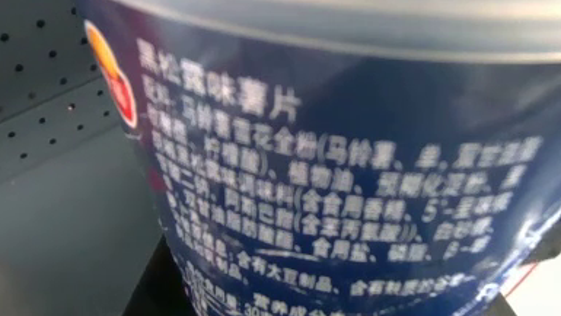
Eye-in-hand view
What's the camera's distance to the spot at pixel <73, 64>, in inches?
13.0
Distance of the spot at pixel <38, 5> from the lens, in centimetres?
28.8
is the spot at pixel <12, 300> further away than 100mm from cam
Yes
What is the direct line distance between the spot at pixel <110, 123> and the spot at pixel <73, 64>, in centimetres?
6.7
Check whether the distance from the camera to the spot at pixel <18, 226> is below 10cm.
No
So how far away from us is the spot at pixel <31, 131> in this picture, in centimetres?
33.5
